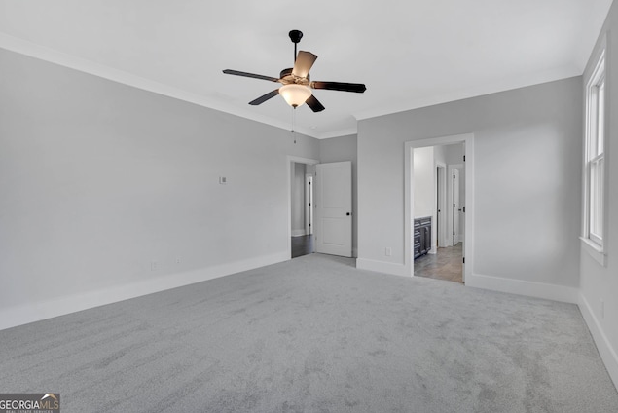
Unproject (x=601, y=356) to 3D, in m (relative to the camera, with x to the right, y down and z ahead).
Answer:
(2.16, 1.11, 2.09)

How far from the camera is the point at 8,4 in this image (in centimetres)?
219

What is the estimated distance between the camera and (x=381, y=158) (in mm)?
4681

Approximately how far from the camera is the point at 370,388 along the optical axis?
1.78m

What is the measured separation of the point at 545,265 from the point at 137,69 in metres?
5.33

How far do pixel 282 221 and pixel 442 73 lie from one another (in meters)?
3.53

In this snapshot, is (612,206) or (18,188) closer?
(612,206)

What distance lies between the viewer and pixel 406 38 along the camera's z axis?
2.66 metres

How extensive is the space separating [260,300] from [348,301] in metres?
1.04

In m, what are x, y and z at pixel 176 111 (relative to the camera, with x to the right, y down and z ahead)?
(-1.83, -1.31, 3.91)

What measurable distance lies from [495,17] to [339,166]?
389 cm

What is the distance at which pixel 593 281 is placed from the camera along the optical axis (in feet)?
8.47

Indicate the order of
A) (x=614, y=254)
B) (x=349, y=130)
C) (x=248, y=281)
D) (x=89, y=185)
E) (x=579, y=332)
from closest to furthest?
1. (x=614, y=254)
2. (x=579, y=332)
3. (x=89, y=185)
4. (x=248, y=281)
5. (x=349, y=130)

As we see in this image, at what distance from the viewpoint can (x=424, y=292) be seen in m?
3.62

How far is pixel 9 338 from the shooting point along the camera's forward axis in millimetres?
2434

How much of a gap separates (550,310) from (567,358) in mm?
1133

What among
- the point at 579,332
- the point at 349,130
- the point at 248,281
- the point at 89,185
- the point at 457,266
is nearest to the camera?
the point at 579,332

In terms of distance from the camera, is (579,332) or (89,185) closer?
(579,332)

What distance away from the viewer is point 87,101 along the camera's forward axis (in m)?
3.13

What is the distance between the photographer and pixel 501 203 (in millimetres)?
3640

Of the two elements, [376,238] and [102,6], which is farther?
[376,238]

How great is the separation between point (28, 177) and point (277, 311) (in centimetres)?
278

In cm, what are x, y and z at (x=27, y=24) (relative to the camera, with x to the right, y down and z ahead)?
(-243, -157, 244)
